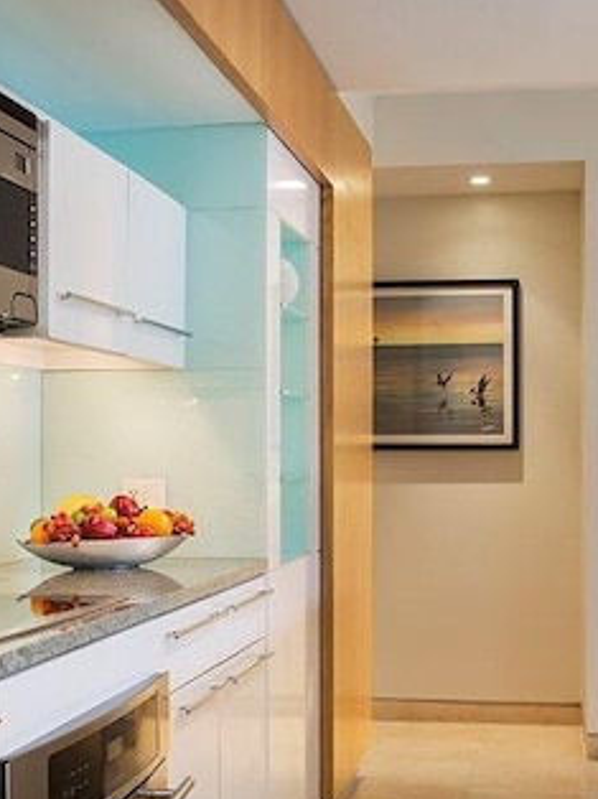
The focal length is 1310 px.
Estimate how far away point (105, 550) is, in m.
2.916
